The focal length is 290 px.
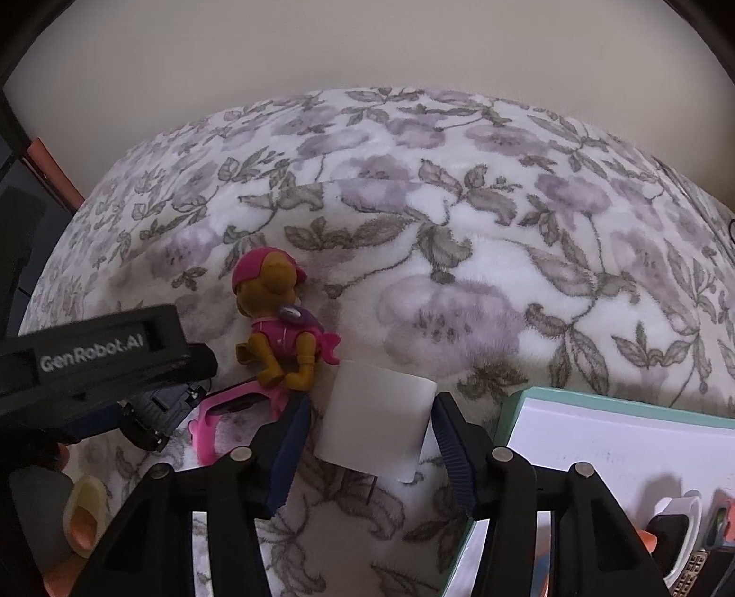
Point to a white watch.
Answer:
(680, 523)

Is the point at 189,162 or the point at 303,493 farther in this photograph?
the point at 189,162

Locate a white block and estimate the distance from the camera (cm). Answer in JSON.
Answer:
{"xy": [377, 424], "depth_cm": 10.0}

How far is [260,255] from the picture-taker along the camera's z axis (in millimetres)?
141

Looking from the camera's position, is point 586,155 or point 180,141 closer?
point 586,155

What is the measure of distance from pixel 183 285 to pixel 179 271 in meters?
0.02

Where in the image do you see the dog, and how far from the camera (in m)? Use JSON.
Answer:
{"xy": [280, 320], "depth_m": 0.136}

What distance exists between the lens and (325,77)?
1.023ft

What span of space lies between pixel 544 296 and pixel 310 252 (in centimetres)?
14.2

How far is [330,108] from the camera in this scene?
0.29 metres

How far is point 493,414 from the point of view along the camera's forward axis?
0.12 meters

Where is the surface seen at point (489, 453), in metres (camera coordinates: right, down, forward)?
(0.034, 0.043, 0.068)

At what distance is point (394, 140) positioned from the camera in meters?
0.23

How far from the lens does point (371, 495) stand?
111 mm

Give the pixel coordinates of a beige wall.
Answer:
(363, 36)

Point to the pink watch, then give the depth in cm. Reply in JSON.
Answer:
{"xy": [221, 414], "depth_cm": 14.0}

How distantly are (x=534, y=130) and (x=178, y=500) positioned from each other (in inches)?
13.80

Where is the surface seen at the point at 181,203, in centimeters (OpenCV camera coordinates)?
(-19.6, -10.4, 25.1)

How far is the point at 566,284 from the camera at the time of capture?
0.463ft

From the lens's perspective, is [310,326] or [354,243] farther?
[354,243]

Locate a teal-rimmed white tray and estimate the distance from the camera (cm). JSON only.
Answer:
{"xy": [600, 414], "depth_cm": 9.9}

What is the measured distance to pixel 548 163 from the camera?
193 millimetres

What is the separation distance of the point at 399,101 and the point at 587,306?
0.912ft
